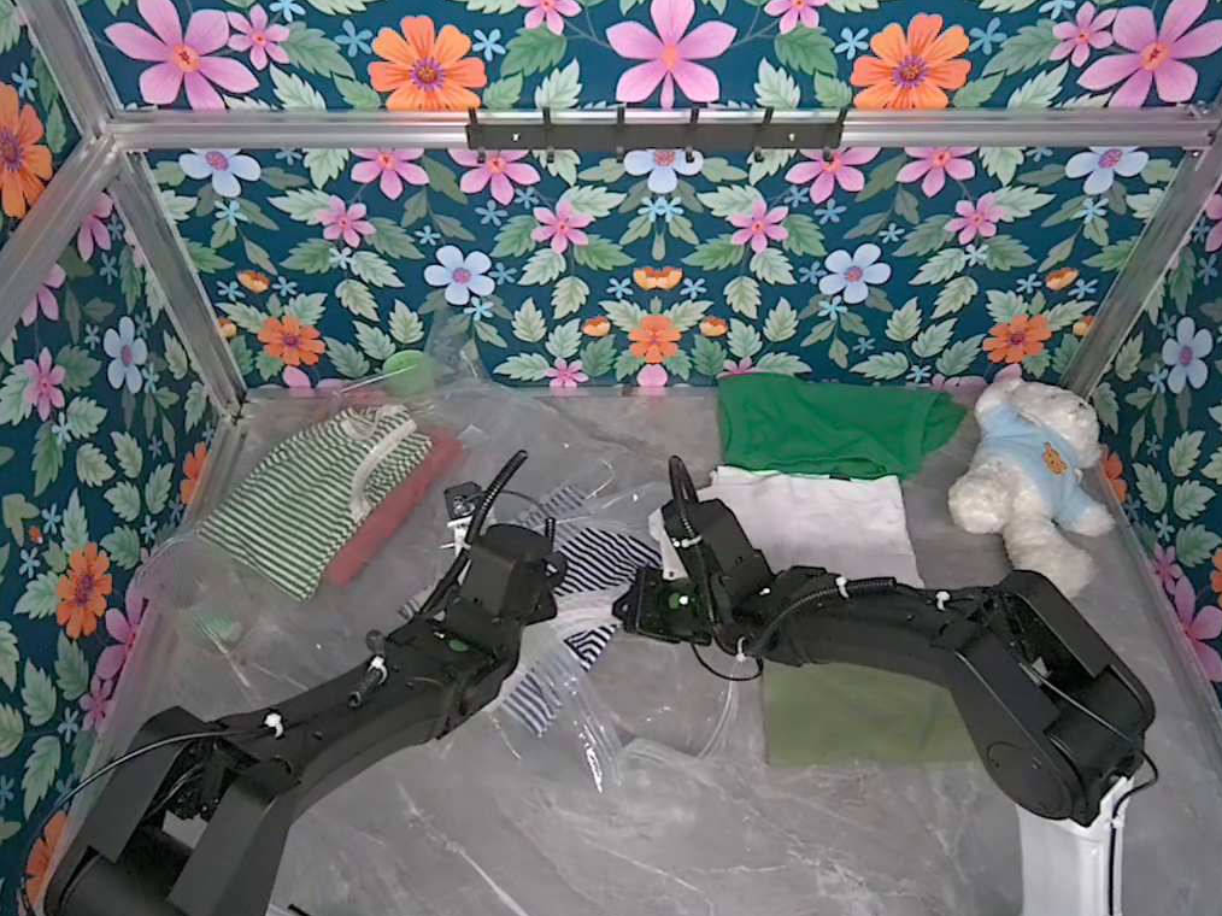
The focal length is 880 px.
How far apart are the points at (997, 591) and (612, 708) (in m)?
0.46
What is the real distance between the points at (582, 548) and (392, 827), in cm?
36.5
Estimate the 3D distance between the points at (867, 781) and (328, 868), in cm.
53.3
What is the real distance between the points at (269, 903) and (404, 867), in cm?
39.1
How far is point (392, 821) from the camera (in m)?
0.86
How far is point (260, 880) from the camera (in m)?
0.46
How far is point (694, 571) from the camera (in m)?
0.80
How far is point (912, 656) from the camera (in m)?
0.58
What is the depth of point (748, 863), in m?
0.84
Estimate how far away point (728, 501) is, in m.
1.08
